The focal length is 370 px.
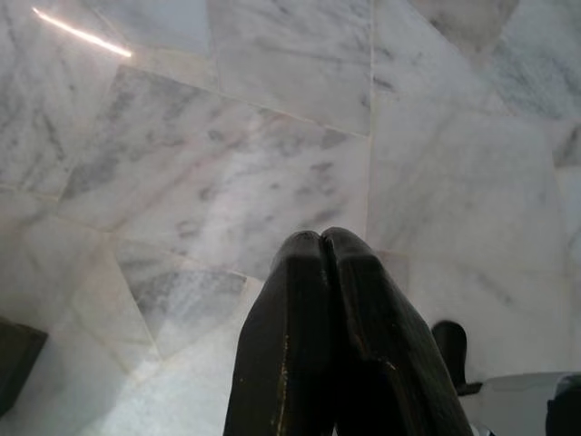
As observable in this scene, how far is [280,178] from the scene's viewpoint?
0.709 meters

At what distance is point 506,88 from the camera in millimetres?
813

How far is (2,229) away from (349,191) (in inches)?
25.14

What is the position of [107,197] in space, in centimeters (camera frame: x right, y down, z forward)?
(-34.6, -3.4, 68.2)

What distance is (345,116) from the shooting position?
2.447 feet

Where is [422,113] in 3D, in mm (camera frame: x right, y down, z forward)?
(267, -214, 766)

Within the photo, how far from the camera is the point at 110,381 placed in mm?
622

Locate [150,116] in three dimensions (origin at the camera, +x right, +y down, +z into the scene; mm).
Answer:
(-280, -193, 716)

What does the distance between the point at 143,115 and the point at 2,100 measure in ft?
0.885

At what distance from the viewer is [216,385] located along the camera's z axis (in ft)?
2.063

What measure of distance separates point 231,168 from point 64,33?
0.442m

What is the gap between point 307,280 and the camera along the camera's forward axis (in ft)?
0.224

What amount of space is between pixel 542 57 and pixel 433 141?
0.367 m

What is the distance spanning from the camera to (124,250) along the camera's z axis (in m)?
0.665

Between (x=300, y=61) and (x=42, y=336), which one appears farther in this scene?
(x=300, y=61)

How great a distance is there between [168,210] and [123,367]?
281mm

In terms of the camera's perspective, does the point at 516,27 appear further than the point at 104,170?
Yes

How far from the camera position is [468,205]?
2.409ft

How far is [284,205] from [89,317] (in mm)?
396

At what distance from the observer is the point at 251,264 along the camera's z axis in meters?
0.672
